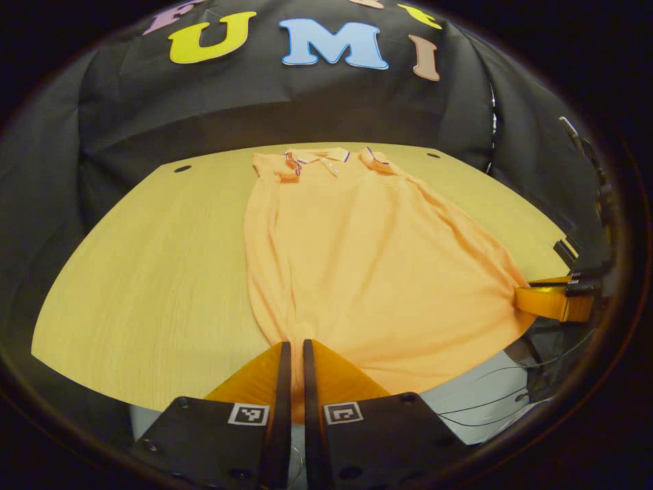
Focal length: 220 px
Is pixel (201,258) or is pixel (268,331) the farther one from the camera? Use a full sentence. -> Between pixel (201,258) and pixel (268,331), the more distant from the lens is pixel (201,258).
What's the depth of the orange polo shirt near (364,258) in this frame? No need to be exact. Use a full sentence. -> From the viewpoint of this photo, the orange polo shirt near (364,258) is 235 mm away.
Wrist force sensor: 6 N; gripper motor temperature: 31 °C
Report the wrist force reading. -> The wrist force sensor reads 6 N.
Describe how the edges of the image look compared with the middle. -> The edges are curved and fade to black in a fisheye style, while the middle is brighter.
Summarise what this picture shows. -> Robot grippers are at an orange collared shirt spread on a pale wooden table, with colourful letters on a black cloth backdrop behind it.
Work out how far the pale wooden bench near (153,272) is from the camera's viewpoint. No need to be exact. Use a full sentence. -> The distance from the camera to the pale wooden bench near (153,272) comes out to 195 mm.
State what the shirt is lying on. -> A pale wooden table
